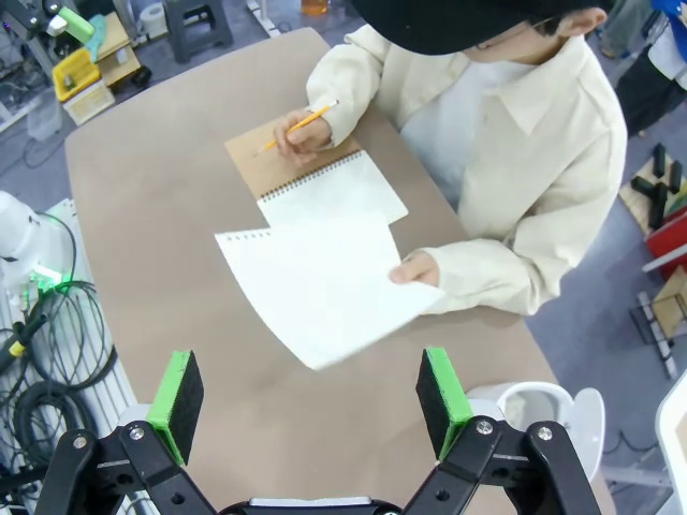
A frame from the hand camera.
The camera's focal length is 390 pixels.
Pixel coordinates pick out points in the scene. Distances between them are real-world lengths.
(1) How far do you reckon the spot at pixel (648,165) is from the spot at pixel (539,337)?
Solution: 4.7 feet
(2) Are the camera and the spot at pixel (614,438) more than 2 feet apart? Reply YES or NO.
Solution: YES
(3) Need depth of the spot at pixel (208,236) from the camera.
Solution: 2.0 feet
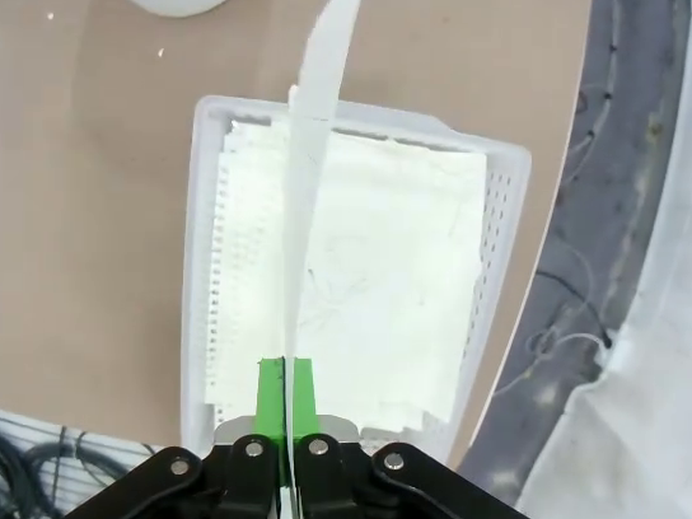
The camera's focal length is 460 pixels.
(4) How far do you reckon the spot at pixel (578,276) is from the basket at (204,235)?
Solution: 4.5 feet
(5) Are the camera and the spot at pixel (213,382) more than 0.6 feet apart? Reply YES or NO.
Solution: YES
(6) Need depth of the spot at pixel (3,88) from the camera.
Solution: 0.9 feet
